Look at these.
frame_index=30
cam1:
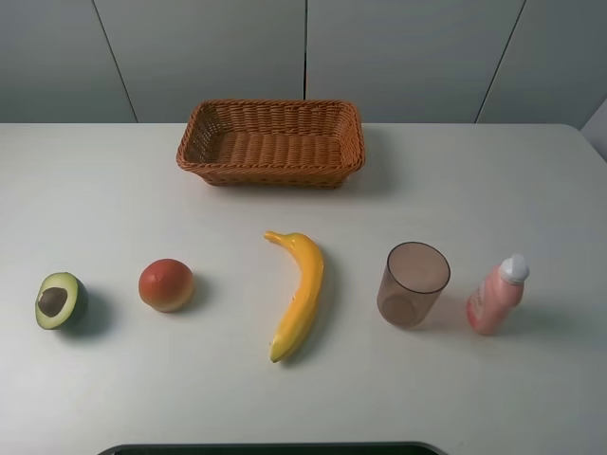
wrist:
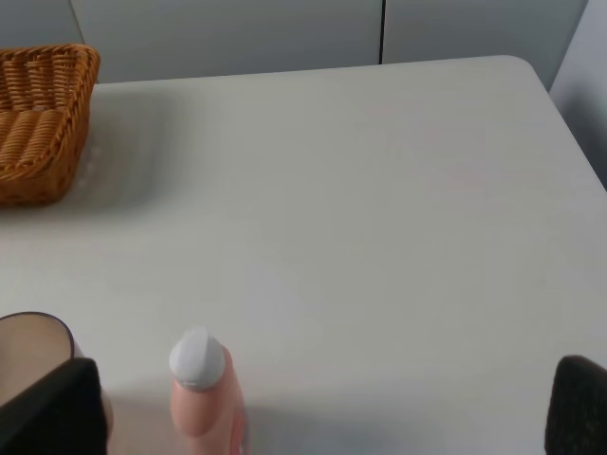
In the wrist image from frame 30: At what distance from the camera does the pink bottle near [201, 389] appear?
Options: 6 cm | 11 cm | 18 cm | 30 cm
30 cm

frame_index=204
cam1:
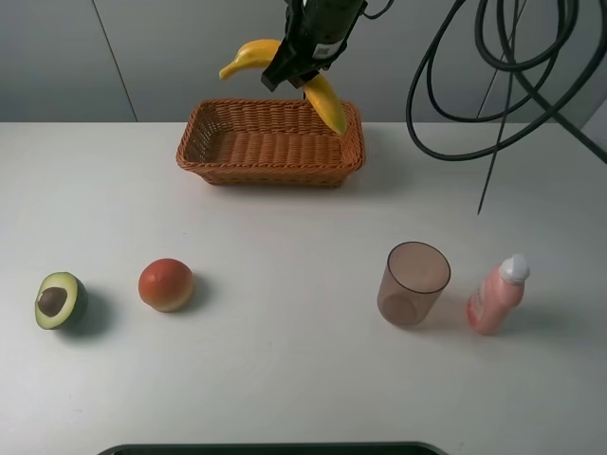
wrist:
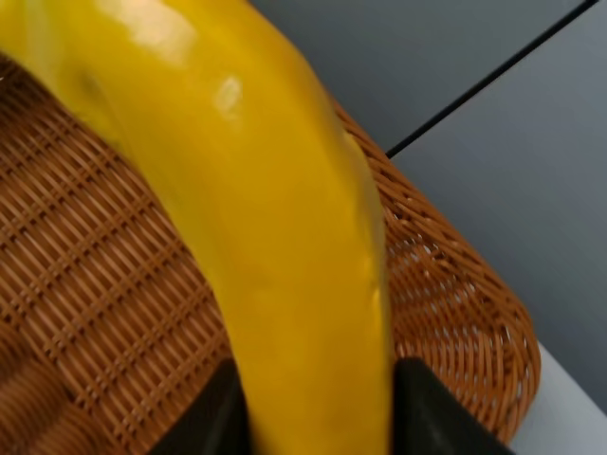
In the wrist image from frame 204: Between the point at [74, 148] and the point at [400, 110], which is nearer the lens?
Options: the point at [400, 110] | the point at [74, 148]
the point at [74, 148]

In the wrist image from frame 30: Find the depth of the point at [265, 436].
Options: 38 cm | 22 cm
38 cm

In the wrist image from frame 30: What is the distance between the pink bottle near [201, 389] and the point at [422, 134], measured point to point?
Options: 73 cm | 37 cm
37 cm

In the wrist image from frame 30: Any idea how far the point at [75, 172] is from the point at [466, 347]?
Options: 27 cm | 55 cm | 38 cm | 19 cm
38 cm

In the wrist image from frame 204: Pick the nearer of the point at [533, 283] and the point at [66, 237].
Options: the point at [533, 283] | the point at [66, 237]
the point at [66, 237]

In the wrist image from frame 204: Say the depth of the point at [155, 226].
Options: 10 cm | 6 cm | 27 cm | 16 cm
27 cm

